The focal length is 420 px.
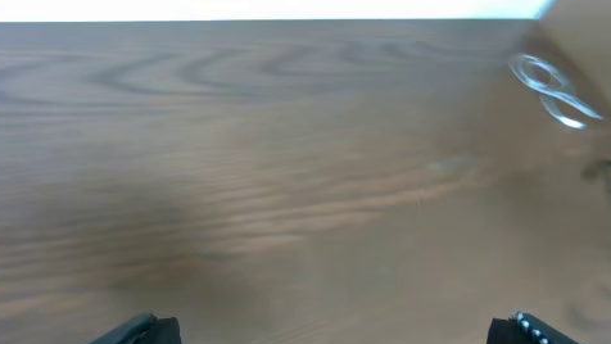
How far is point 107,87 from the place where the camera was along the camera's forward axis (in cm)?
47.6

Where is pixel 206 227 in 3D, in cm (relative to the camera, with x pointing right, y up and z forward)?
(-9.4, -5.4, 40.6)

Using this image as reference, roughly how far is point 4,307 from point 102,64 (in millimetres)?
280

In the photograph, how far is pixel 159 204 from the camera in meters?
0.41

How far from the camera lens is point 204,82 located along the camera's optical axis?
0.52 m

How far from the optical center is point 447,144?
579mm

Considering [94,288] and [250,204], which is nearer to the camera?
[94,288]

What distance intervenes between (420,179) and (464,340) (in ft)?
0.66

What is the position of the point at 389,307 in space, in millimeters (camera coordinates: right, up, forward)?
(84, -135, 405)

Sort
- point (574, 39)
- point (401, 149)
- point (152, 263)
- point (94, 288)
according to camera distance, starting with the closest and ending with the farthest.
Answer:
point (94, 288), point (152, 263), point (401, 149), point (574, 39)

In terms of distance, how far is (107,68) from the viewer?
0.49m

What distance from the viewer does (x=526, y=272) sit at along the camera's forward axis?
0.48 meters

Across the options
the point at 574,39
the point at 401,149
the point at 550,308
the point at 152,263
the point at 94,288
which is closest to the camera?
the point at 94,288

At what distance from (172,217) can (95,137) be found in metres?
0.12

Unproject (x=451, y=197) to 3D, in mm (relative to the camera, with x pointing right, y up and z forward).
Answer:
(186, -32, 518)

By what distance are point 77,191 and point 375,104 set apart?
0.38m

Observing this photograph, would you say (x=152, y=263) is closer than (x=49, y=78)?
Yes

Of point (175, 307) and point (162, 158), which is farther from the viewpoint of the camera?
point (162, 158)

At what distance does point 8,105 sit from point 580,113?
0.86m

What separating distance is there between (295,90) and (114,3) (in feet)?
0.78

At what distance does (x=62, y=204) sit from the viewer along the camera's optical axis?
0.38 metres

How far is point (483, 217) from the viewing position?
512 mm

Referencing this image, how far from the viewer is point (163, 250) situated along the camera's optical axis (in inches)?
15.04
